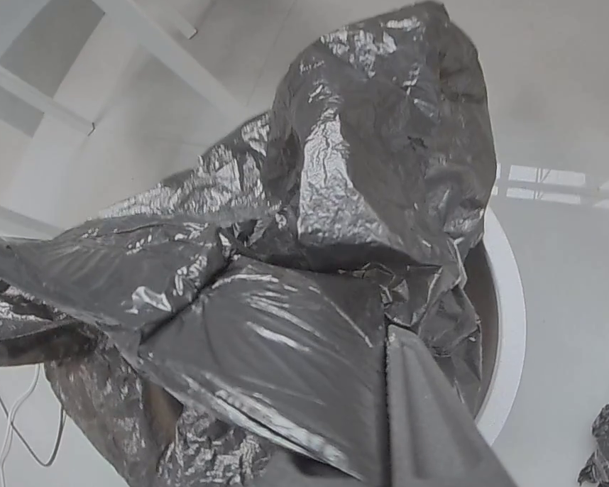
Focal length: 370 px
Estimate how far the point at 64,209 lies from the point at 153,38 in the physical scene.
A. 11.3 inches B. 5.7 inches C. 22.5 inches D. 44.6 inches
C
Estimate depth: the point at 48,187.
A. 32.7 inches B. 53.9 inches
A
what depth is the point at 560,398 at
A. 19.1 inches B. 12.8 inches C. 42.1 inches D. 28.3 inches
B
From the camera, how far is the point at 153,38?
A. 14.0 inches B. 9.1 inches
A
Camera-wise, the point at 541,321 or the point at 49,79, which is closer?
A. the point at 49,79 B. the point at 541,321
B
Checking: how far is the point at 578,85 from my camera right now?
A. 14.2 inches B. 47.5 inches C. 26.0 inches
A
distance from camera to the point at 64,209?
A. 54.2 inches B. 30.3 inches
B
